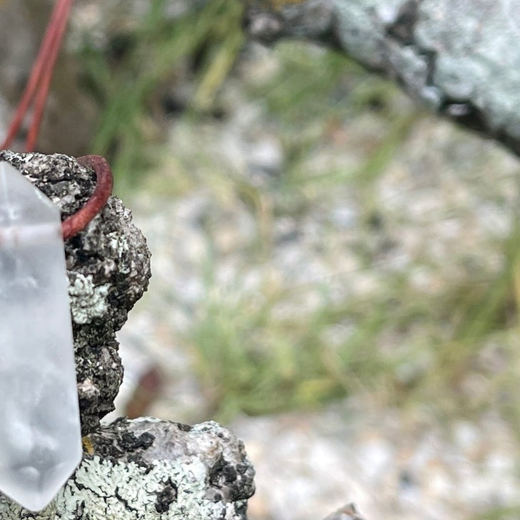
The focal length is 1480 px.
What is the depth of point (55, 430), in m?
0.159
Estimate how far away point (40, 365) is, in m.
0.156
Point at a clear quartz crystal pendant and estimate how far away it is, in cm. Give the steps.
Location: (22, 338)
Opposite edges: (3, 161), (37, 511)
Apparent size = sqrt((37 - 3)^2 + (511 - 161)^2) = 352 px
Real size ≈ 3.7 cm
Distance from the camera = focal length * real size / apparent size = 1480 * 3.7 / 352 = 15.6 cm
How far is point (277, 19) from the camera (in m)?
0.249
